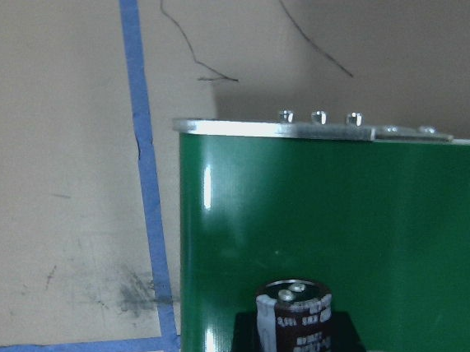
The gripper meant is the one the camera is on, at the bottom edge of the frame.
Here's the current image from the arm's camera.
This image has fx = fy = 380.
Input: distance gripper fingertips→the capacitor? [cm] Just the number.
Output: 2.5
